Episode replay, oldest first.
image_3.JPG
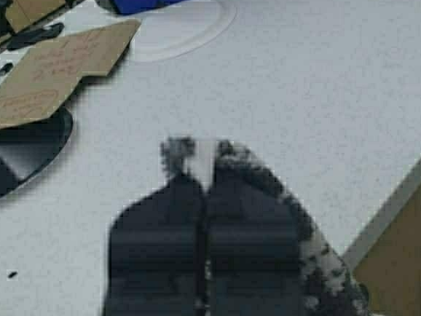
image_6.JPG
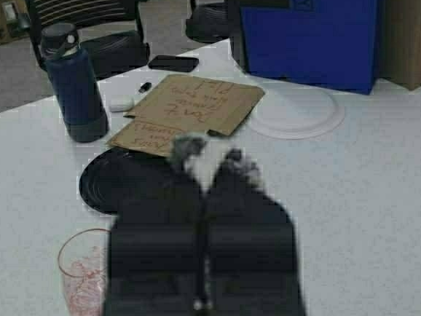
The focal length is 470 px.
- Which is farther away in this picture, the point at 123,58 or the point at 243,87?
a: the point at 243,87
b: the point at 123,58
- b: the point at 123,58
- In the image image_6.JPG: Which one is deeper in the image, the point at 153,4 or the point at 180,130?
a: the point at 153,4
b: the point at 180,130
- a: the point at 153,4
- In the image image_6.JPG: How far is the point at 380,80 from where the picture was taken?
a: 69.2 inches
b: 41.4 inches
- b: 41.4 inches
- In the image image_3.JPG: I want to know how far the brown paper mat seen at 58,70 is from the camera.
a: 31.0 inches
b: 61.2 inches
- a: 31.0 inches
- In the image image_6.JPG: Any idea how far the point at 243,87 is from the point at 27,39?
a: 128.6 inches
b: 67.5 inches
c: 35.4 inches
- a: 128.6 inches
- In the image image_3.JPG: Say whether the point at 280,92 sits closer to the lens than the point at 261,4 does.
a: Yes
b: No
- a: Yes
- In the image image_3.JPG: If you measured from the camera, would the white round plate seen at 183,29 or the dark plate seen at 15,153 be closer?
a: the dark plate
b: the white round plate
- a: the dark plate
